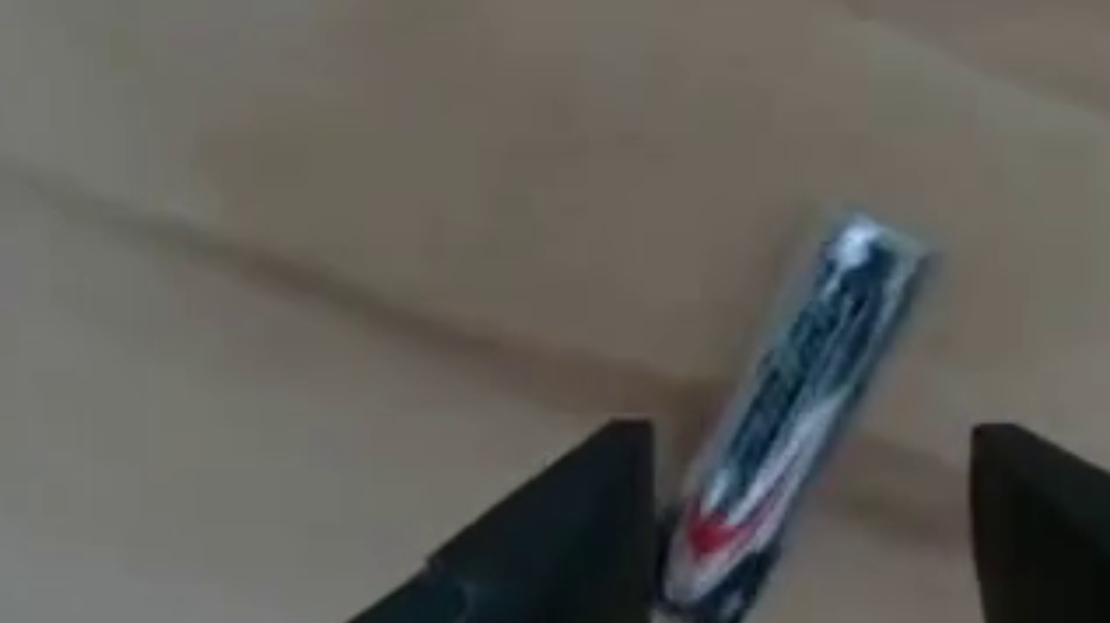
Longest visible extent of the battery?
Answer:
5.5 cm
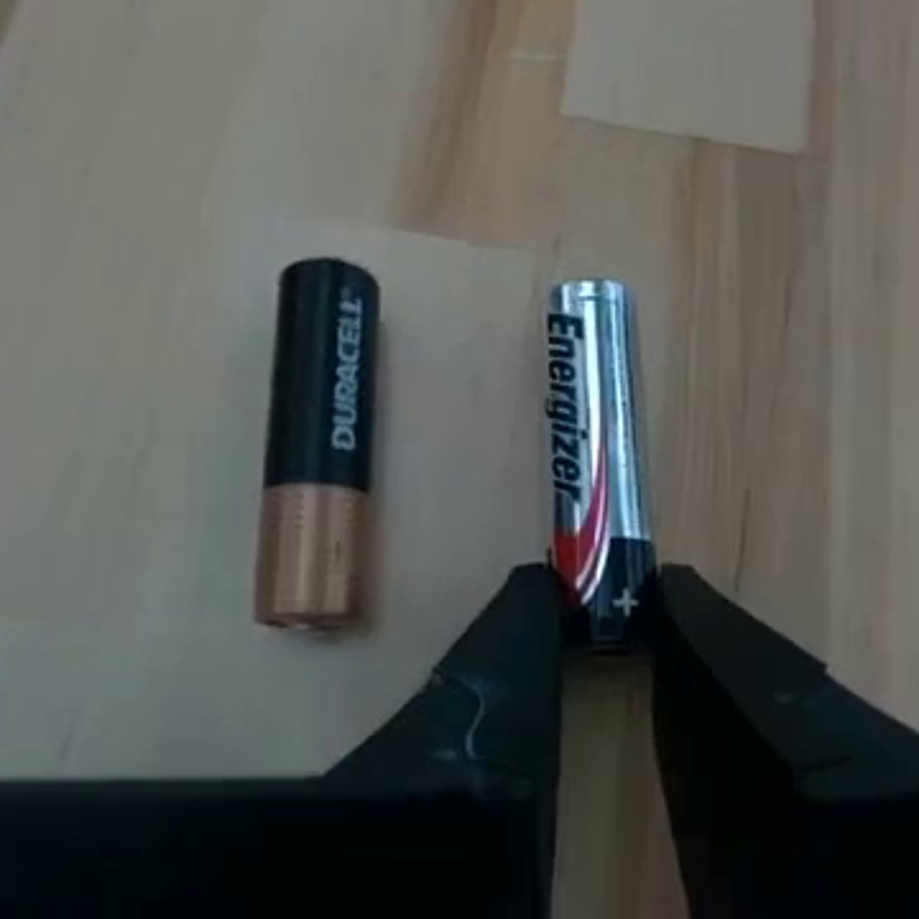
Longest visible extent of the black-and-copper Duracell battery seen at (x=322, y=440)?
Answer:
4.8 cm
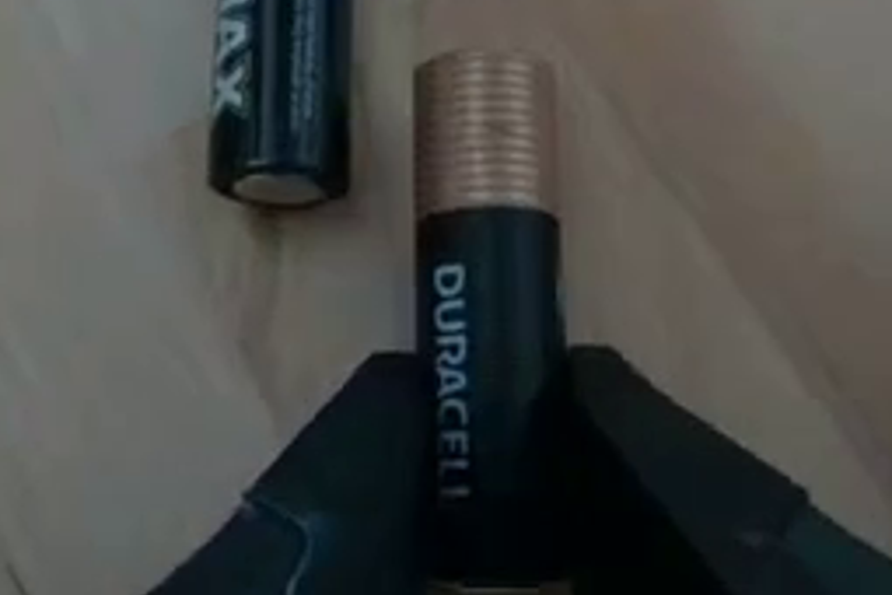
Longest visible extent of the copper-and-black battery?
Answer:
4.5 cm
